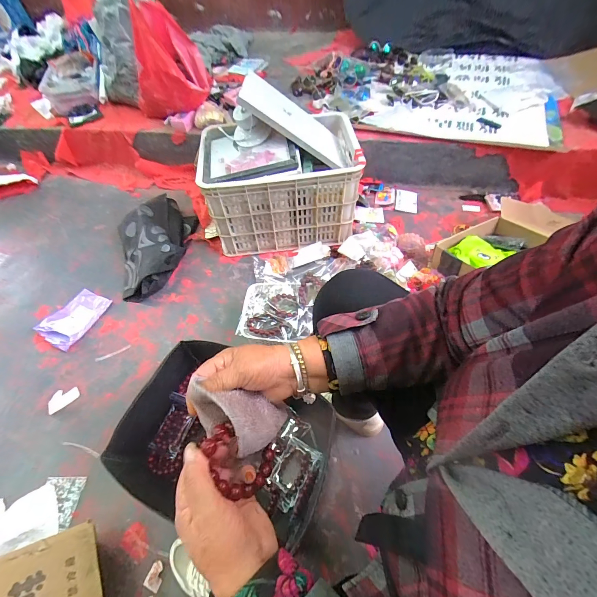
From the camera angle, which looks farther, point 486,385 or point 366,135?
point 366,135

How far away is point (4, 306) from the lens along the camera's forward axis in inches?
40.71

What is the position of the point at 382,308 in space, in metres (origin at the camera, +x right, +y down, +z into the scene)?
(0.097, 0.012, 0.350)

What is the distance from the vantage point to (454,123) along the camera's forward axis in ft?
4.038

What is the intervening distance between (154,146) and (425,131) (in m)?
1.216

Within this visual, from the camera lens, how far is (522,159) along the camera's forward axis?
118.0 cm

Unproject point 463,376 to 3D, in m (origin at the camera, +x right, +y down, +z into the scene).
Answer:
(0.149, 0.071, 0.272)

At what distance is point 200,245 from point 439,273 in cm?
87.0

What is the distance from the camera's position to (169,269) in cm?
103.7

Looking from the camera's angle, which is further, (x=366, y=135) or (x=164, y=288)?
(x=366, y=135)

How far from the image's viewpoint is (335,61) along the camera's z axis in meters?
1.452

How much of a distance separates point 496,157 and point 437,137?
233mm

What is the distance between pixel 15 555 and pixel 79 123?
1762 millimetres

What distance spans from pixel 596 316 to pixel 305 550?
684 millimetres

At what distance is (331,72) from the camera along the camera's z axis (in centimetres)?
145.2

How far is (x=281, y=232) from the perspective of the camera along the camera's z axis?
107.0 centimetres

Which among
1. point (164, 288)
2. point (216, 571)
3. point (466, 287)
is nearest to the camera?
point (216, 571)

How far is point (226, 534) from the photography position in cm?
21.9

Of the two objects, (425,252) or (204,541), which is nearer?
(204,541)

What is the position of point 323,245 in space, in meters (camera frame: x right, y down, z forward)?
(0.087, -0.188, 1.090)

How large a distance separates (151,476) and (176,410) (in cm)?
16.3

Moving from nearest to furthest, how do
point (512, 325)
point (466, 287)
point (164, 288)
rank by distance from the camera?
point (512, 325) < point (466, 287) < point (164, 288)

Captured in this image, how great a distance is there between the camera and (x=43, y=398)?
0.834m
